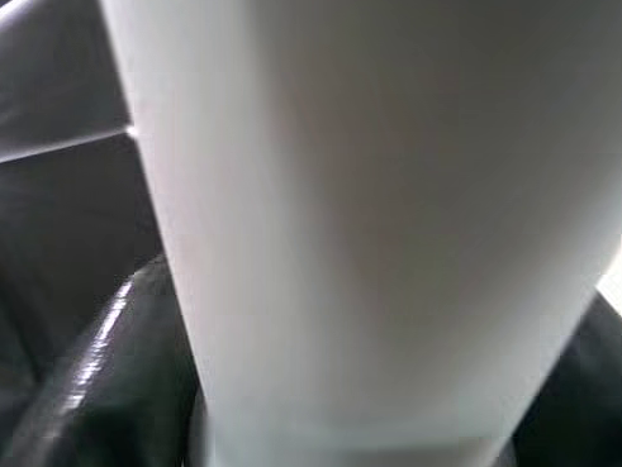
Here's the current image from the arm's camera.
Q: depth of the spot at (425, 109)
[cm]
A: I'd estimate 4.1 cm.
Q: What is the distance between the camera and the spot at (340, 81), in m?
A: Looks like 0.041 m.
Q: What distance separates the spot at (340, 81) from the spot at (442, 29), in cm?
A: Estimated: 0.9 cm.
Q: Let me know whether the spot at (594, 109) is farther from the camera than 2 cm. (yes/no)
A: Yes
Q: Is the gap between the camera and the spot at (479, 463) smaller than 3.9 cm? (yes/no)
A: No
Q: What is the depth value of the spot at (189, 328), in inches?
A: It's about 2.4 in away.
